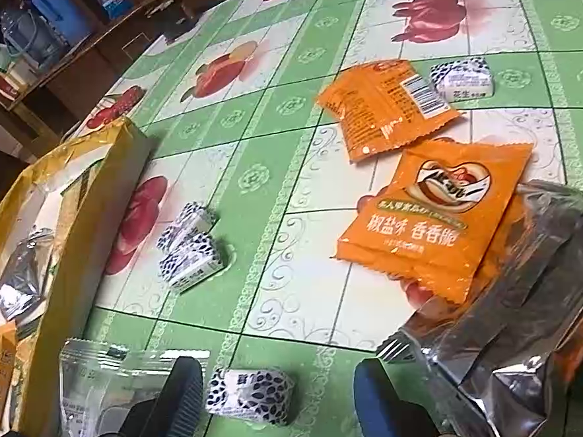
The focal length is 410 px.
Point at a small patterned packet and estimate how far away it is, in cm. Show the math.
Location: (254, 396)
Edges: (247, 421), (252, 369)
Size in the image = √((252 - 247)² + (421 - 369)²) = 52 px
Physical size ≈ 2.0 cm
Distance from the camera = focal length × physical size / size in the image = 410 × 2.0 / 52 = 15.8 cm
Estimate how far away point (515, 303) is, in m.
0.102
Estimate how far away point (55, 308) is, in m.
0.229
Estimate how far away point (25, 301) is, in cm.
29.8
